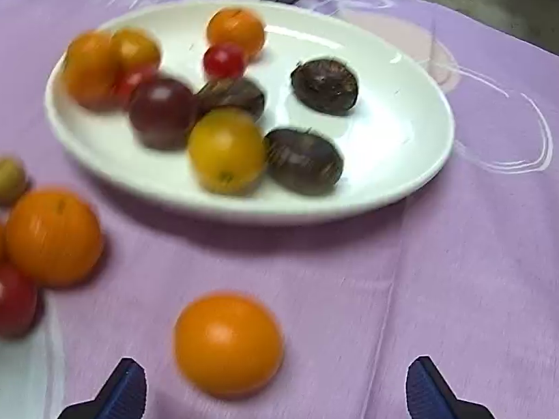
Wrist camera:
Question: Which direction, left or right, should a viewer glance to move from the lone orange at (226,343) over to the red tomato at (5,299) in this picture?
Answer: Left.

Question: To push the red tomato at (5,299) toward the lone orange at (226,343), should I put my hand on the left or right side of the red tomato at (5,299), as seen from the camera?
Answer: Left.

